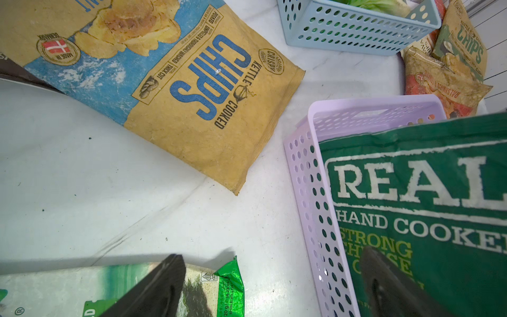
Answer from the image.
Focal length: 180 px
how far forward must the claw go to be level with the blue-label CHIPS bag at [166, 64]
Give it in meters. 0.160m.
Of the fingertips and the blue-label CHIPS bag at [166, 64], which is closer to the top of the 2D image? The blue-label CHIPS bag at [166, 64].
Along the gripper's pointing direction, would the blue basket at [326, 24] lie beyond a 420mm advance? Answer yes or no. No.
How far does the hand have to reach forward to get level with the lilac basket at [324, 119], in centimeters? 14.9cm.
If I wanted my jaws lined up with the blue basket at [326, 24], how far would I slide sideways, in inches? Right by 3.7in.
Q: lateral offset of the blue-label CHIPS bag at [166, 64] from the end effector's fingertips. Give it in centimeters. Left by 10.7cm.
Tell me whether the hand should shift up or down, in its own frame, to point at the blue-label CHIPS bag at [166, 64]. Up.
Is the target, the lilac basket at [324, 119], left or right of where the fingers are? Right.
